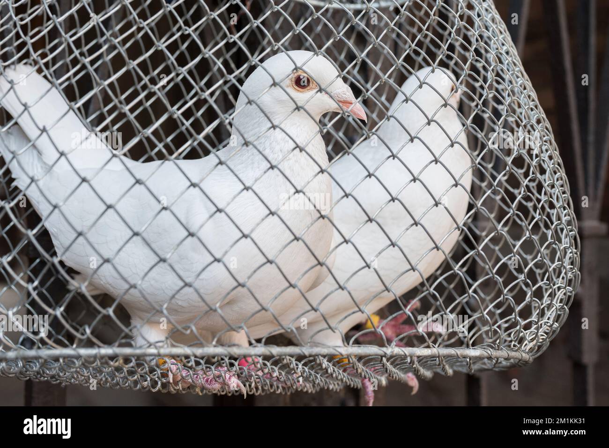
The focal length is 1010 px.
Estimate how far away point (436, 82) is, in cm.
57.3
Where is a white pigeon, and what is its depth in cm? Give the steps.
Position in the image: (389, 211)
Opposite edges: (321, 343), (455, 80)
Span in pixels = sqrt((455 - 321)^2 + (343 - 80)^2) = 295 px
Real span: about 16.0 cm
Depth = focal length * real span / span in pixels = 1010 * 16.0 / 295 = 54.8 cm
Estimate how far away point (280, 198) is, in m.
0.457
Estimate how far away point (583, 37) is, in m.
0.716
